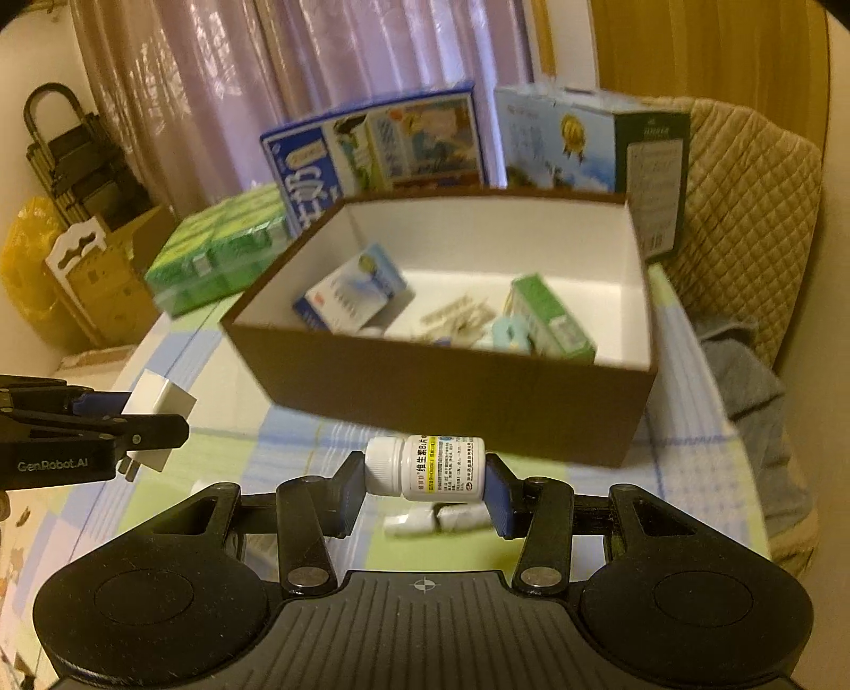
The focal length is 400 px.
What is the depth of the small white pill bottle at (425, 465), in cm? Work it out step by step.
Actual size ≈ 2.3 cm
Opposite edges: (424, 500), (426, 435)
Apparent size = sqrt((426 - 424)^2 + (500 - 435)^2) = 65 px
Depth = focal length * actual size / apparent size = 400 * 2.3 / 65 = 14.2 cm
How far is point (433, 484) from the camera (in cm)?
13.2
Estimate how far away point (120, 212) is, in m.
1.41
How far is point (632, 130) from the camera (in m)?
0.31
